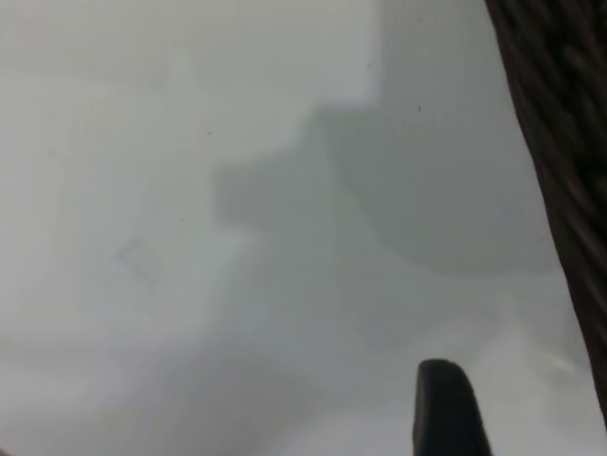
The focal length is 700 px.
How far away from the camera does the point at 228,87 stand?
23.0cm

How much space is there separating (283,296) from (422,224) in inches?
2.14

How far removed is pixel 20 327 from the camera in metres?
0.260

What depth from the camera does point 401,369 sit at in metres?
0.248

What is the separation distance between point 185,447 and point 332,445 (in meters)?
0.056

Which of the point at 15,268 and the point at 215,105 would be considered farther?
the point at 15,268

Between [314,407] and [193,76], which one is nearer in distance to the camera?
[193,76]

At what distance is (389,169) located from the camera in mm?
231

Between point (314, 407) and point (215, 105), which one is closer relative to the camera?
point (215, 105)

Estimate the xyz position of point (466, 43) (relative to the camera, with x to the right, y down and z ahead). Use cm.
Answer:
(5.0, -5.7, 22.0)

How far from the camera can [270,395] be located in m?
0.256

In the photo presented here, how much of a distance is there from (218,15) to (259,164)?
0.048m

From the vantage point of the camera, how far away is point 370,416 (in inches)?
9.99

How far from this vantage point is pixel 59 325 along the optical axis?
0.258 m

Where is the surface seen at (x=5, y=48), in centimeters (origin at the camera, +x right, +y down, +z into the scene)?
(-9.7, -5.8, 23.5)

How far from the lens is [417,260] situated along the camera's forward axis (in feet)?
0.779

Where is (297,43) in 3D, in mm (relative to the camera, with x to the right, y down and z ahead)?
(-2, -58, 225)

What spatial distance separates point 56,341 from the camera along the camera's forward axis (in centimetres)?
26.0

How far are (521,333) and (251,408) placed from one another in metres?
0.100

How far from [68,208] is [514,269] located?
0.505 feet
